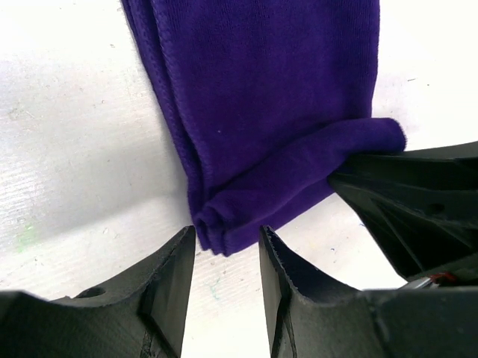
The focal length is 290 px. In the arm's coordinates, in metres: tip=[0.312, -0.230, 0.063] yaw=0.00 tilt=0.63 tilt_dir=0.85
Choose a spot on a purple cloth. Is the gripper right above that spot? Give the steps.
Purple cloth: at (263, 82)
Going straight down, the gripper lands at: (208, 205)
Offset right in the image ≈ 0.043 m
Offset up in the image ≈ 0.068 m
Image right, in the arm's axes = (cos(yaw), sin(yaw)) = (cos(0.00), sin(0.00)) = (1.000, 0.000)
Image up, in the arm's axes = (-sin(yaw), cos(yaw)) = (0.000, 1.000)
Move = offset right × image right + offset up × image up = 0.043 × (1.000, 0.000) + 0.068 × (0.000, 1.000) = (0.043, 0.068) m
New position = tip + move = (0.312, -0.230) + (0.043, 0.068) = (0.355, -0.162) m
Distance to move = √(0.043² + 0.068²) = 0.080 m
Lined up (within 0.02 m)? 0.080 ≥ 0.02, so no
